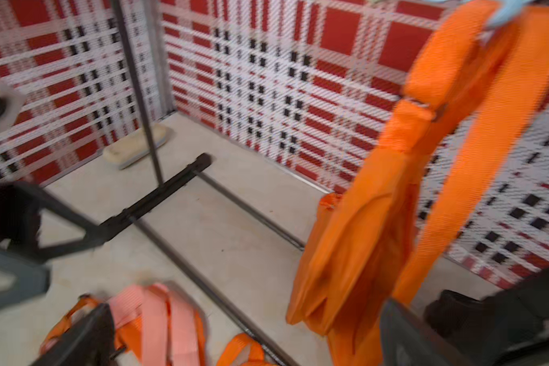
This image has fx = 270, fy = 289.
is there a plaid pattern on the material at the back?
yes, it has a red and white plaid pattern with some black checks.
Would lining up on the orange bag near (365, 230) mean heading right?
yes
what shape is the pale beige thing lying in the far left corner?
it's a small oblong block with rounded edges.
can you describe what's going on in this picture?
an orange fabric item with straps hangs on the right, over a pale surface with more orange and pink straps bunched up near the bottom. a black metal frame or rack stands on the surface, and red and white plaid woven material lines the back. dark gripper parts show up at the edges.
